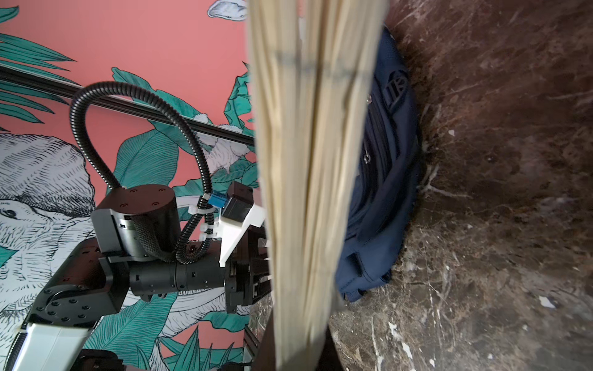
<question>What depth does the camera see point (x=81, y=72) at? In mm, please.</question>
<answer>653 millimetres from the camera.</answer>
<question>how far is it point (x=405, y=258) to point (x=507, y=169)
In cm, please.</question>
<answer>Just about 13.1 centimetres.</answer>
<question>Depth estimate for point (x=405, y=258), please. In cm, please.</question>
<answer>Depth: 25.6 centimetres.</answer>
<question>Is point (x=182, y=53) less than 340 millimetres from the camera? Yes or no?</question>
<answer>no</answer>
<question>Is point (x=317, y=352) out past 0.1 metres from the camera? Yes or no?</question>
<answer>no</answer>
